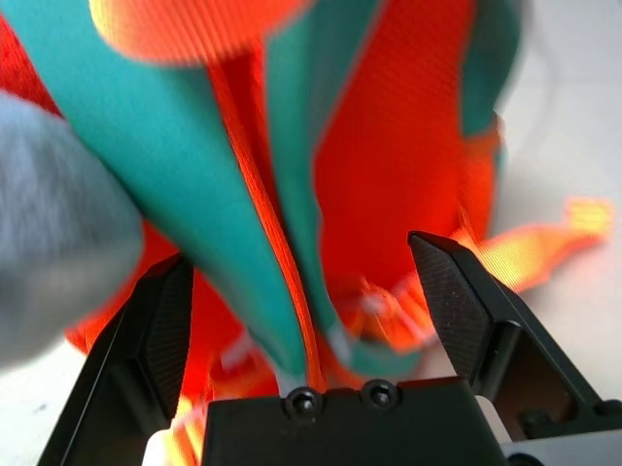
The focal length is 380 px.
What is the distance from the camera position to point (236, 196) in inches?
4.01

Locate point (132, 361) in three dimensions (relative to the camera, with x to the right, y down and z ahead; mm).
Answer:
(-38, 29, 85)

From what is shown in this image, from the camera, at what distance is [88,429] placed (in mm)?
71

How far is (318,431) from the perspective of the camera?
0.063 metres

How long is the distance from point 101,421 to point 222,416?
0.029 meters

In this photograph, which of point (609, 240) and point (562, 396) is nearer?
point (562, 396)

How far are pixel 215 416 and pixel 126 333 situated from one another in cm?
3.6

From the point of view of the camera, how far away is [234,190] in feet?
0.332

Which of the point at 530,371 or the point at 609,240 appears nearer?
the point at 530,371

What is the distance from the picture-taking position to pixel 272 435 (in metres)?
0.062

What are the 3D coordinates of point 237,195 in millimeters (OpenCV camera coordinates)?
(-18, -10, 102)

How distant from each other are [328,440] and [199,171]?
0.069 meters

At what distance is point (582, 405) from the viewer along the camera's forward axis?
71mm

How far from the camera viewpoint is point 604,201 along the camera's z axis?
310 mm

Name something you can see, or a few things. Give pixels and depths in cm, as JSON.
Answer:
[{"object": "backpack", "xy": [243, 195], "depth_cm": 10.2}]

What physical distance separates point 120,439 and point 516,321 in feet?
0.302

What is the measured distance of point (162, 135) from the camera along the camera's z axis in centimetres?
9.4

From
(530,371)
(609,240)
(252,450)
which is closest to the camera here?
(252,450)
